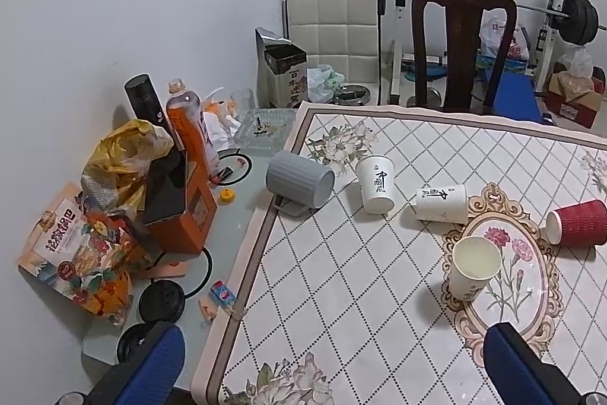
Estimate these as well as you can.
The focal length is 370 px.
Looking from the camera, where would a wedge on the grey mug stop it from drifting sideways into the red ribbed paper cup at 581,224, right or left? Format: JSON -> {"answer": "right"}
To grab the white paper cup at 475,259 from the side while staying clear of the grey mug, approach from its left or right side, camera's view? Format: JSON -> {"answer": "right"}
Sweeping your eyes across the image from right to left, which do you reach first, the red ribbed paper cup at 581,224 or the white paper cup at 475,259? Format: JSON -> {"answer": "the red ribbed paper cup"}
